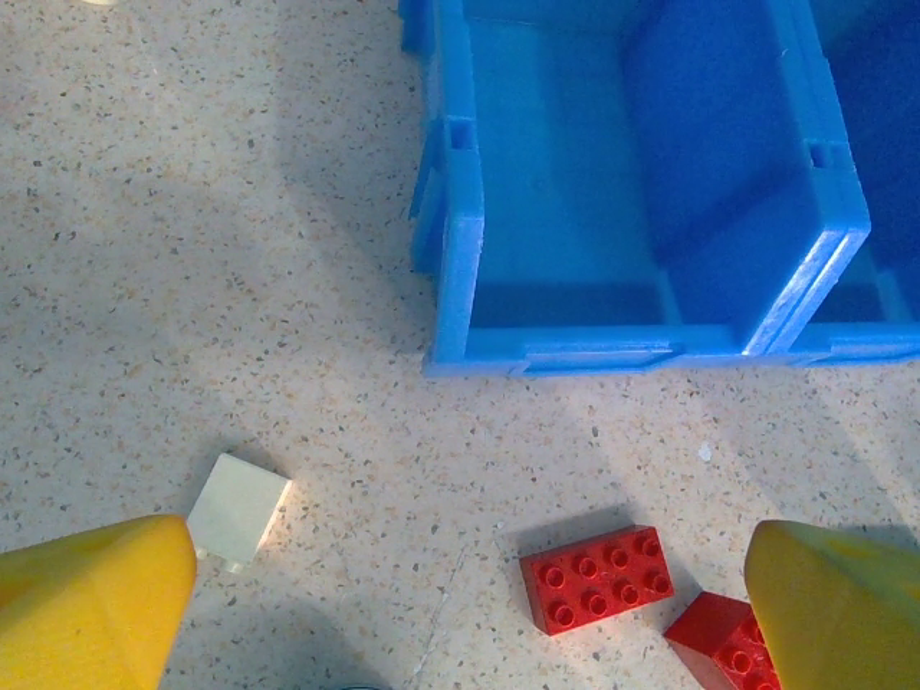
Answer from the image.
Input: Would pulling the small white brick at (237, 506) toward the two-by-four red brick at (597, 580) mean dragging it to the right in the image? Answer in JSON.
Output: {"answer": "yes"}
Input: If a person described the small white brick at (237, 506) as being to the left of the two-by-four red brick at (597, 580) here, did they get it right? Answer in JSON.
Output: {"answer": "yes"}
